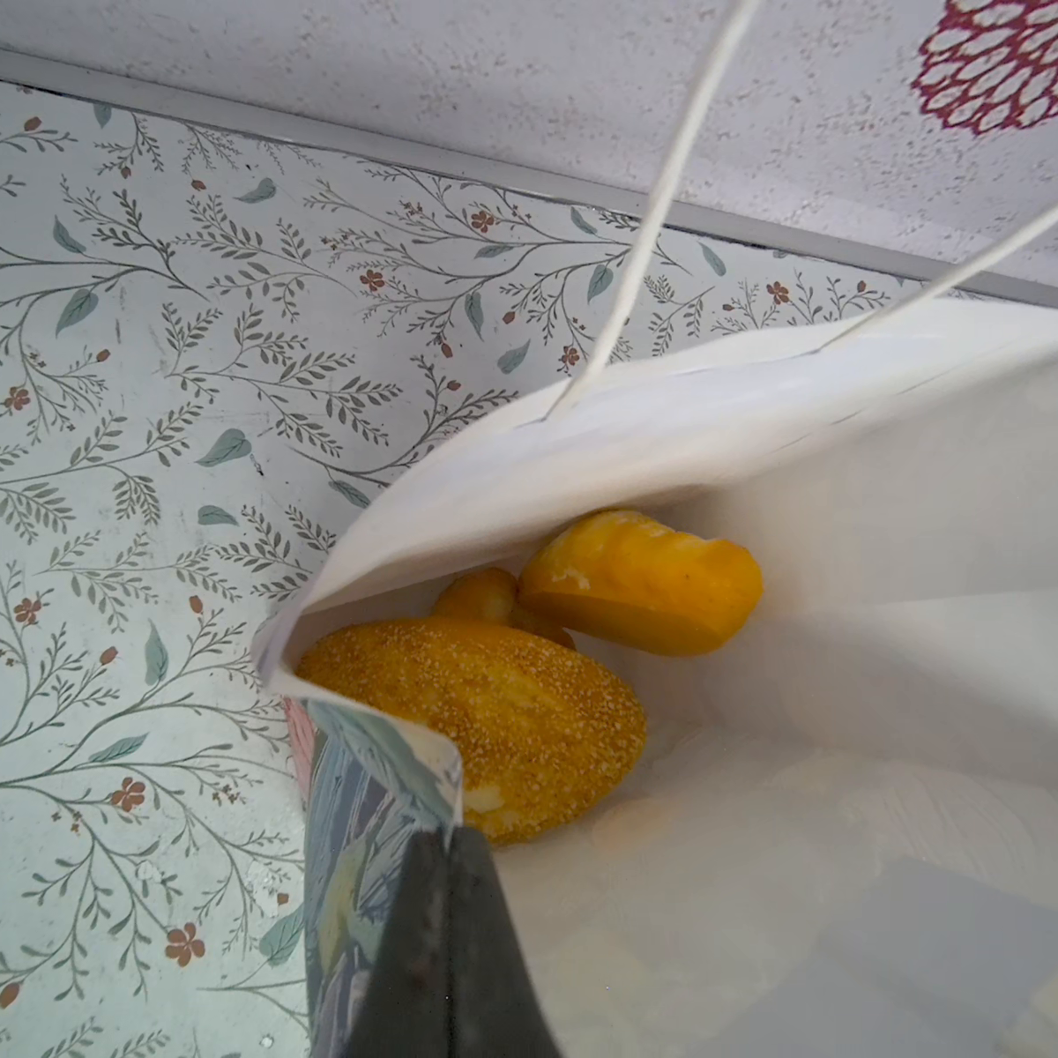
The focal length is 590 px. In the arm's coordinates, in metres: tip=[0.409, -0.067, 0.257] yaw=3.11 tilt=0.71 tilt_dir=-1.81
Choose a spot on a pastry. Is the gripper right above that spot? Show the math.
Pastry: pixel (657, 589)
Where the gripper would land: (361, 723)
Gap right in the picture ≈ 0.102 m
Gap up in the picture ≈ 0.055 m
Picture right, in the arm's axes = (cos(yaw), sin(yaw)) = (cos(3.11), sin(3.11)) = (-1.000, 0.032)
Picture up, in the arm's axes = (-sin(yaw), cos(yaw)) = (-0.032, -1.000)
Move = gap right × picture right + gap up × picture up = 0.102 × (-1.000, 0.032) + 0.055 × (-0.032, -1.000) = (-0.104, -0.052) m
Target = tip + move = (0.409, -0.067) + (-0.104, -0.052) = (0.305, -0.119) m
Distance to move = √((-0.104)² + (-0.052)²) = 0.116 m
Lined up (within 0.02 m)? 0.116 ≥ 0.02, so no
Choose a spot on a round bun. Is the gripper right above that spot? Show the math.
Round bun: pixel (545, 725)
Where the gripper would land: (361, 723)
Gap right in the picture ≈ 0.064 m
Gap up in the picture ≈ 0.009 m
Picture right, in the arm's axes = (cos(yaw), sin(yaw)) = (cos(3.11), sin(3.11)) = (-1.000, 0.032)
Picture up, in the arm's axes = (-sin(yaw), cos(yaw)) = (-0.032, -1.000)
Move = gap right × picture right + gap up × picture up = 0.064 × (-1.000, 0.032) + 0.009 × (-0.032, -1.000) = (-0.064, -0.007) m
Target = tip + move = (0.409, -0.067) + (-0.064, -0.007) = (0.345, -0.074) m
Distance to move = √((-0.064)² + (-0.007)²) = 0.064 m
Lined up (within 0.02 m)? 0.064 ≥ 0.02, so no
